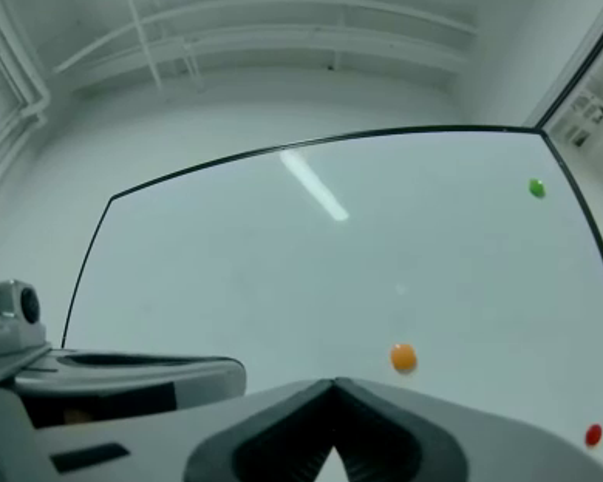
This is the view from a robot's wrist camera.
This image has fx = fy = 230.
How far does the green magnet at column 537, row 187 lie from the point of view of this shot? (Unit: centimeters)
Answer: 27.8cm
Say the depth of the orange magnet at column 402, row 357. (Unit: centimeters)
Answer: 24.2cm
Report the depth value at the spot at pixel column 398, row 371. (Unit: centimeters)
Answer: 23.6cm
